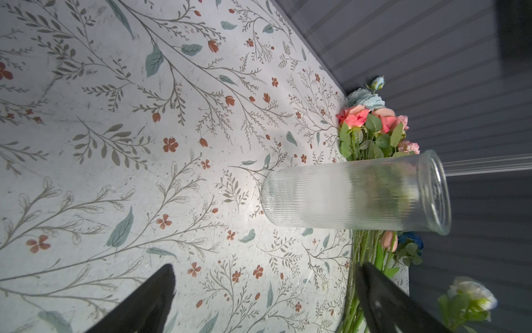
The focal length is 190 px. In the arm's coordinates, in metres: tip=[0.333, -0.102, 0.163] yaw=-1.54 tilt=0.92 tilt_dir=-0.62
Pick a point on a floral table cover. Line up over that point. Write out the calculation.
Floral table cover: pixel (159, 102)
Where the gripper would land: (179, 241)
Offset right in the image: about -0.036 m
Offset up in the image: about 0.143 m
Image right, in the arm's axes = (cos(yaw), sin(yaw)) = (cos(-1.54), sin(-1.54)) = (0.031, -1.000)
Image up, in the arm's axes = (-sin(yaw), cos(yaw)) = (1.000, 0.031)
Move = offset right * image right + offset up * image up = -0.036 * (0.031, -1.000) + 0.143 * (1.000, 0.031) = (0.142, 0.040) m
Goal = tip + move = (0.333, -0.102) + (0.142, 0.040) = (0.475, -0.062) m
Length of the move = sqrt(0.142^2 + 0.040^2) = 0.148 m
Lined up to begin with (within 0.02 m)? 0.148 >= 0.02, so no
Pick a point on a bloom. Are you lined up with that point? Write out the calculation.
Bloom: pixel (163, 222)
Where the gripper would land: (179, 241)
Offset right in the image: about -0.018 m
Offset up in the image: about 0.020 m
Image right, in the arm's axes = (cos(yaw), sin(yaw)) = (cos(-1.54), sin(-1.54)) = (0.031, -1.000)
Image up, in the arm's axes = (-sin(yaw), cos(yaw)) = (1.000, 0.031)
Move = offset right * image right + offset up * image up = -0.018 * (0.031, -1.000) + 0.020 * (1.000, 0.031) = (0.019, 0.019) m
Goal = tip + move = (0.333, -0.102) + (0.019, 0.019) = (0.352, -0.083) m
Length of the move = sqrt(0.019^2 + 0.019^2) = 0.027 m
Lined up (within 0.02 m)? 0.027 >= 0.02, so no
